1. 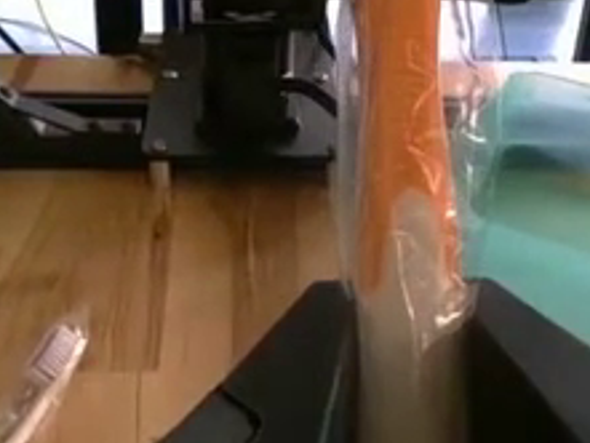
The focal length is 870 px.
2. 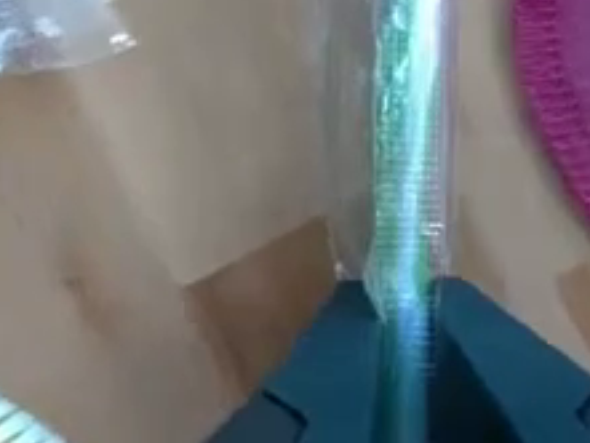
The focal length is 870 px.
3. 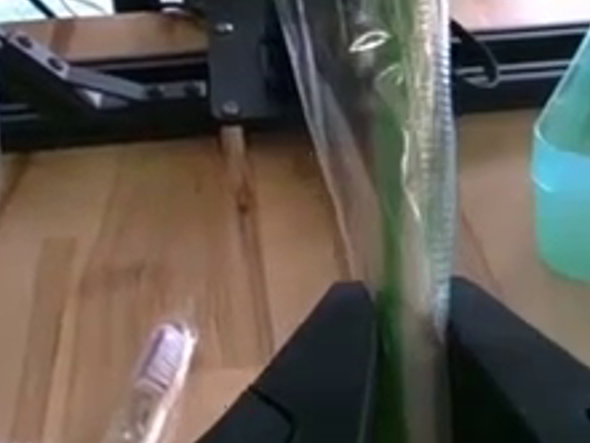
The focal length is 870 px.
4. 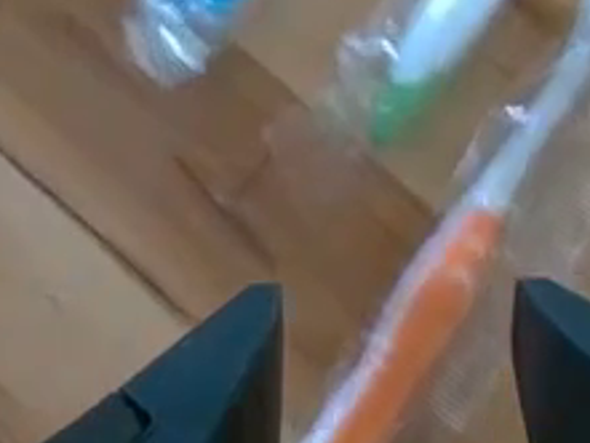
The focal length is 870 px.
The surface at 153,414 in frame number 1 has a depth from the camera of 36.1cm.
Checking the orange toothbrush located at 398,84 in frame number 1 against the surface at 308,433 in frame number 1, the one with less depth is the surface at 308,433 in frame number 1.
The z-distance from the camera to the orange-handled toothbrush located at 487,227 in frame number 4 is 14.6cm.
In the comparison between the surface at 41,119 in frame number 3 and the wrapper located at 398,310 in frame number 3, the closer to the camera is the wrapper located at 398,310 in frame number 3.
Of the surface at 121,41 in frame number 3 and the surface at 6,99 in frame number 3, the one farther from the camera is the surface at 121,41 in frame number 3.
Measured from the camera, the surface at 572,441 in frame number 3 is 6.5cm away.
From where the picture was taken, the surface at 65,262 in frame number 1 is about 44.8cm away.
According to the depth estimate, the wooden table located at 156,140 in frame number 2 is 11.4cm from the camera.
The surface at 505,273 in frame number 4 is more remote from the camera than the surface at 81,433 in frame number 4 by 7.8cm.
